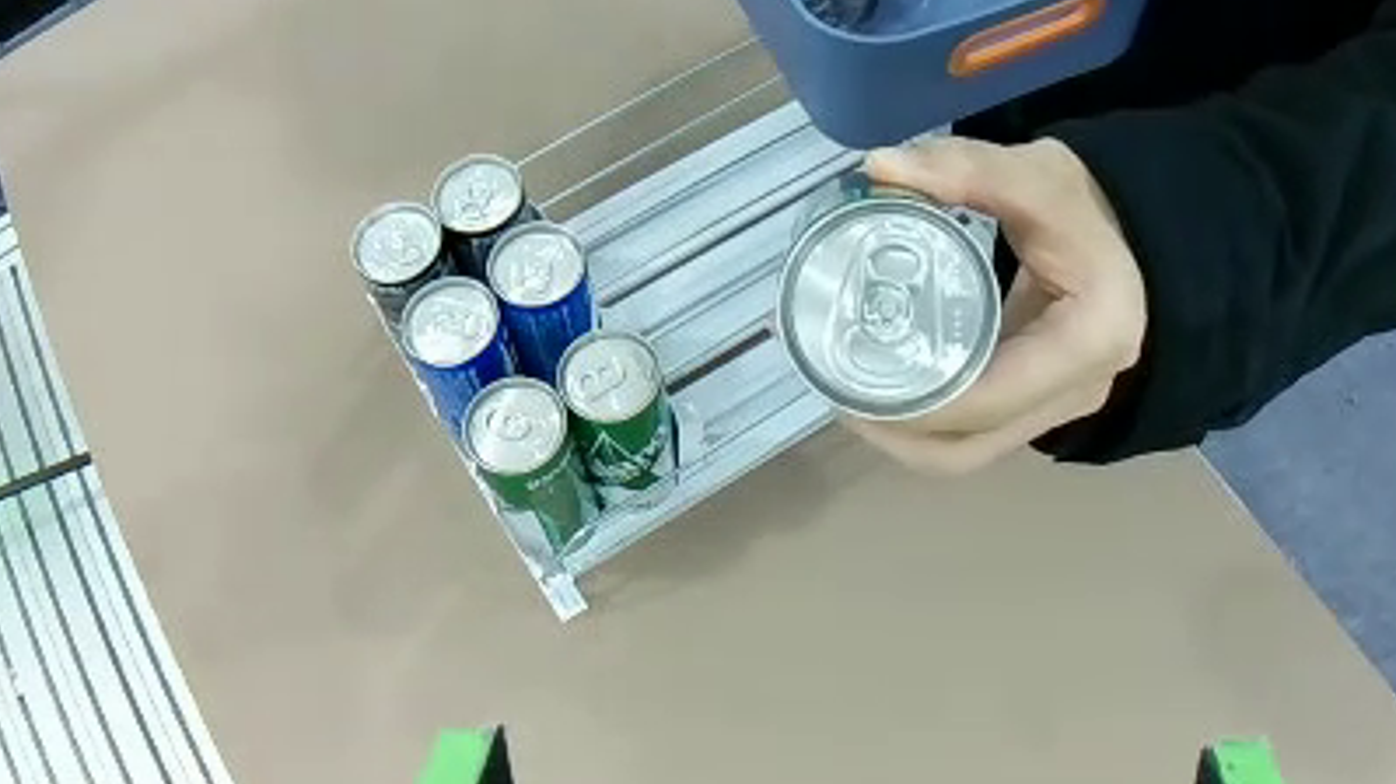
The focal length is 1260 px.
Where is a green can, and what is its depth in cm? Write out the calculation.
Location: (519, 439)
Edge pixels: (483, 481), (575, 449)
Apparent size = √((575 - 483)² + (481 - 449)²) = 97 px
Actual size ≈ 4.8 cm
Depth = focal length · actual size / apparent size = 1260 · 4.8 / 97 = 62.4 cm
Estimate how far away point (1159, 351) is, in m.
0.41
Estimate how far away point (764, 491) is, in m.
0.74
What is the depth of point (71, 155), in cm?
83.1
